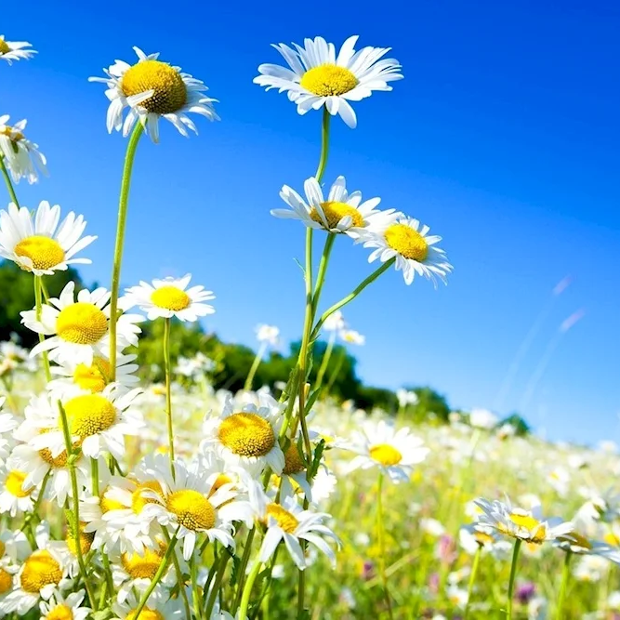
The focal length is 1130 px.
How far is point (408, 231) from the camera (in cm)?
33.2
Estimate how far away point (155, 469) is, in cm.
30.7
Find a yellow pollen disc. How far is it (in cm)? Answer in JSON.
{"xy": [157, 84], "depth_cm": 30.5}
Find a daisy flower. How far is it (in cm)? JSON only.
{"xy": [329, 74], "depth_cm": 33.3}
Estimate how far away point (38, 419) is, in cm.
30.4
